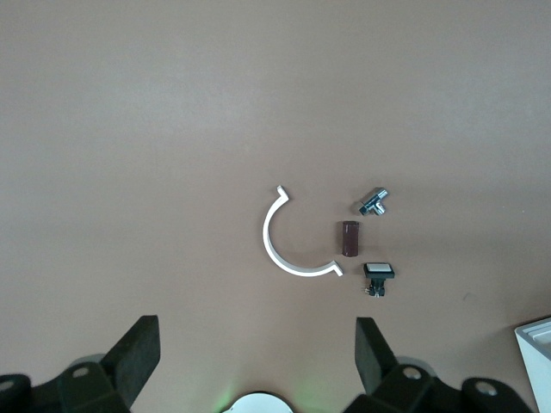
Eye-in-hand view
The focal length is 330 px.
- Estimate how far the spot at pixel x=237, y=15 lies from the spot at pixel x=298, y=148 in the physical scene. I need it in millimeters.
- Around 245 millimeters, point to point.
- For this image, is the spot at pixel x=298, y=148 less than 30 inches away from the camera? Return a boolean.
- true
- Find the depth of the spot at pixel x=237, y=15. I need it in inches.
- The camera is 22.0 inches from the spot at pixel x=237, y=15.
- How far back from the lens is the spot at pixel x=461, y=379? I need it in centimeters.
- 67.1 centimeters or so.
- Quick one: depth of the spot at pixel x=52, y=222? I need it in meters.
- About 0.663 meters from the camera.
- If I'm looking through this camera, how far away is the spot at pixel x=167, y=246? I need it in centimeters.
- Around 65.6 centimeters.
